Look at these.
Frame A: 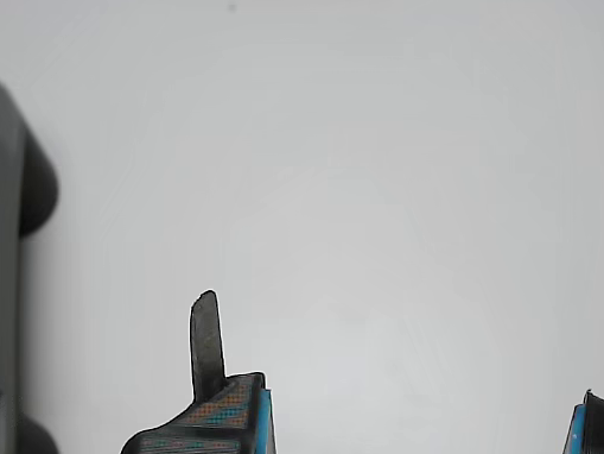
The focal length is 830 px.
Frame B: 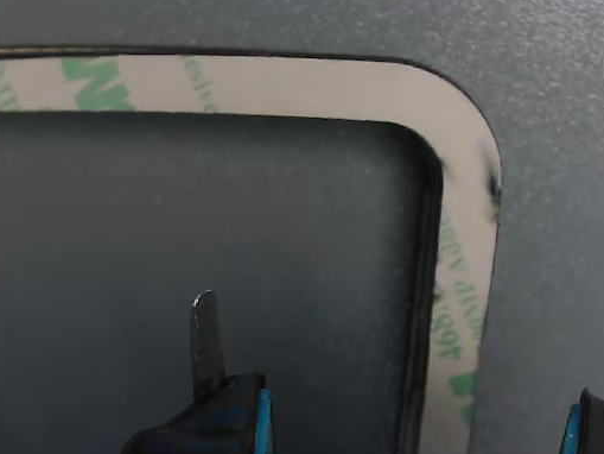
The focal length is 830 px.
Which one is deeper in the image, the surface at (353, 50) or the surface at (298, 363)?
The surface at (298, 363).
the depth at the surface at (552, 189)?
Approximately 17.4 centimetres.
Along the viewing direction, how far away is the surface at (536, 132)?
Depth: 17.0 centimetres.
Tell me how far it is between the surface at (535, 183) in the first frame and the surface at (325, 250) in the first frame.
Roughly 8.7 centimetres.
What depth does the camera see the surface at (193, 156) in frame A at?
About 32.9 centimetres.
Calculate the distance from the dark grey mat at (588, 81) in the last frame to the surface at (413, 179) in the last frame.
Somewhere around 4.5 centimetres.
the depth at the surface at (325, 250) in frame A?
30.7 centimetres from the camera.
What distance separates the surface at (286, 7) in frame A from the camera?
That's 36.1 centimetres.
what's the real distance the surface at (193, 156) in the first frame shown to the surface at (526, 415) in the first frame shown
Somewhere around 16.5 centimetres.
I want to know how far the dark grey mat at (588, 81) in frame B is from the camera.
Roughly 16.5 centimetres.
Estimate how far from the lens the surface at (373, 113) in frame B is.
15.0 centimetres or so.
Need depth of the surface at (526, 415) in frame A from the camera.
The surface at (526, 415) in frame A sits about 27.3 centimetres away.
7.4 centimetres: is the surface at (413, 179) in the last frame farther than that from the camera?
yep
